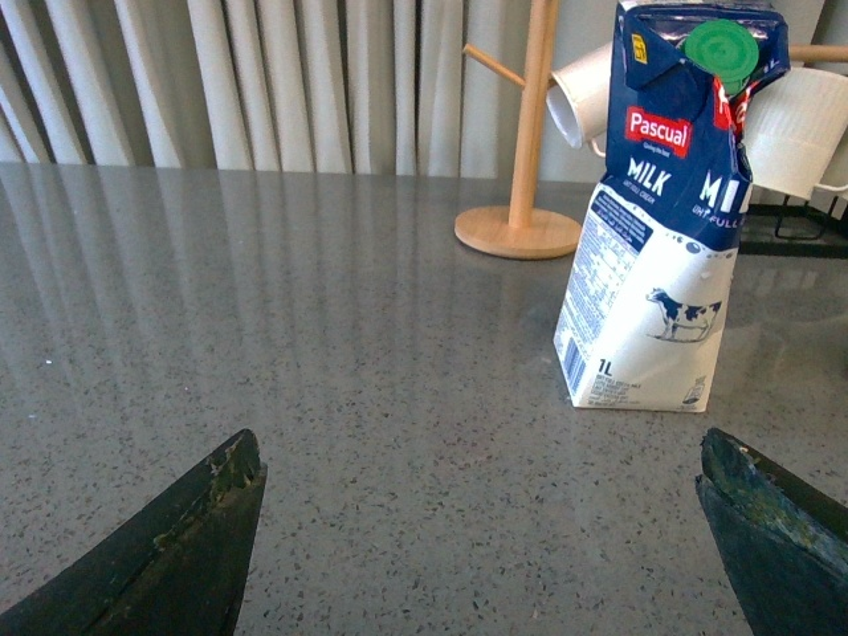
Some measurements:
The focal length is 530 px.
**Question:** A guess about which side of the wooden mug tree at pixel 517,231 the green cap at pixel 722,47 is on turned out correct. Which side was guessed, left or right?
**Answer:** right

**Question:** If someone named the wrong side of the green cap at pixel 722,47 for the wooden mug tree at pixel 517,231 from the camera's view, which side would a correction say: left or right?
**Answer:** left

**Question:** If the robot's leftward approach in the camera view was meant to end in line with the small white cup at pixel 578,100, which error did it make, overshot or stopped short?
**Answer:** overshot

**Question:** In a camera coordinate system whose z axis points into the scene, would the green cap at pixel 722,47 sit at a higher z than the small white cup at pixel 578,100?
**Answer:** no

**Question:** Which word, left or right, makes 'the small white cup at pixel 578,100 is not to the ___ of the gripper' true from the camera's view?
**Answer:** left

